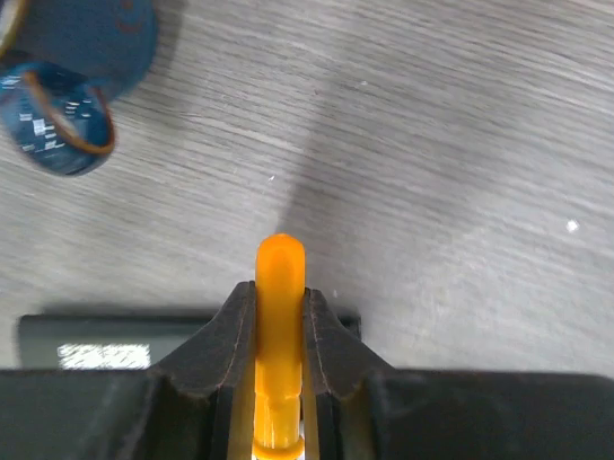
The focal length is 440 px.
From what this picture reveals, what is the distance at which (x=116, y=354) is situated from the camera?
181mm

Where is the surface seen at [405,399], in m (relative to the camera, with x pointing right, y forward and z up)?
(0.007, 0.033, -0.013)

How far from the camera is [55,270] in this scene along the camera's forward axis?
193 mm

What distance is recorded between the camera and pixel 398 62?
161 millimetres

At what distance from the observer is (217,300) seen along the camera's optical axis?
18.7cm

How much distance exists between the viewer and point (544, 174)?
0.163m

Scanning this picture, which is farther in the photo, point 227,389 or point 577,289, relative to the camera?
point 577,289

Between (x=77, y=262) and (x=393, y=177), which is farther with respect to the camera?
(x=77, y=262)

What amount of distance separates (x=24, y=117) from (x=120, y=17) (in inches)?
1.88

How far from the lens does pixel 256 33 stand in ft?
0.541

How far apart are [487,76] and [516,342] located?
102mm

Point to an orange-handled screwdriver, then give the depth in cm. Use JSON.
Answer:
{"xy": [278, 268], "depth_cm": 13.2}

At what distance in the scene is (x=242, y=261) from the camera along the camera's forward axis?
182 millimetres

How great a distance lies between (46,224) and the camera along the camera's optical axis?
19.0cm

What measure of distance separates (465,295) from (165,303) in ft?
0.411

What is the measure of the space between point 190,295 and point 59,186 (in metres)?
0.074

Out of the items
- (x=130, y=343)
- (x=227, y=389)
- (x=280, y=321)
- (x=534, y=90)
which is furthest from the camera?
(x=130, y=343)

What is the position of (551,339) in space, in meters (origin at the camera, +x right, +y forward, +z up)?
(0.095, 0.174, -0.043)
